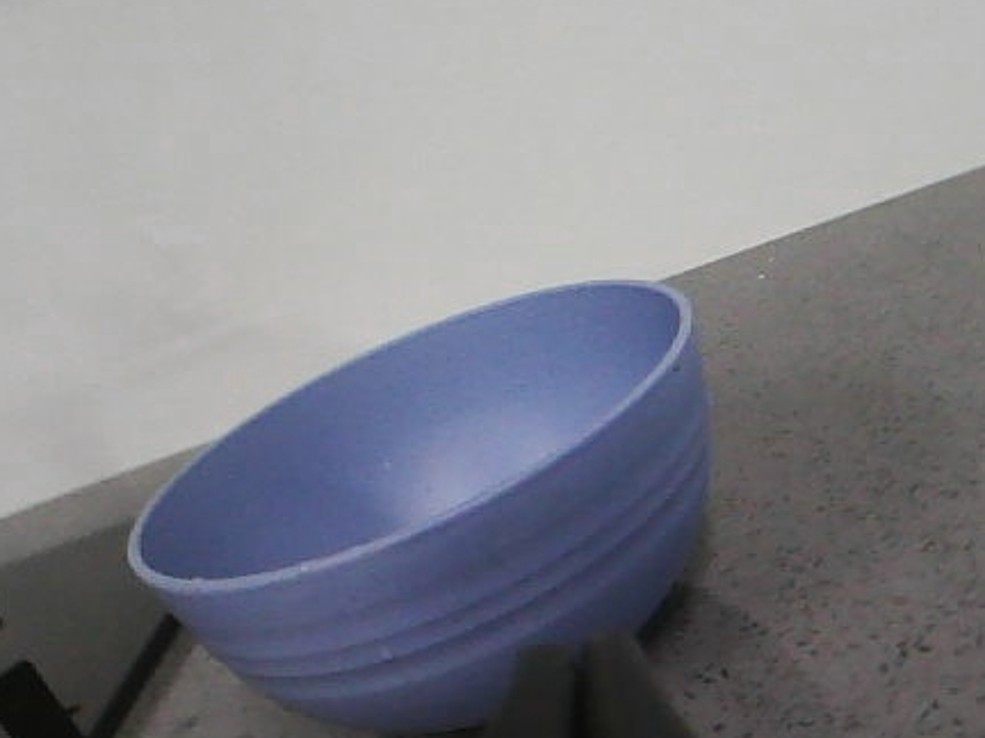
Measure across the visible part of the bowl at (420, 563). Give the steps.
True size ≈ 12.2 cm
Edge pixels: (216, 655), (700, 372)
Size in pixels = sqrt((700 - 216)^2 + (655 - 372)^2) = 561 px
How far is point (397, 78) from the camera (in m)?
0.53
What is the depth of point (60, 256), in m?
0.56
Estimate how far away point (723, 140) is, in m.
0.54
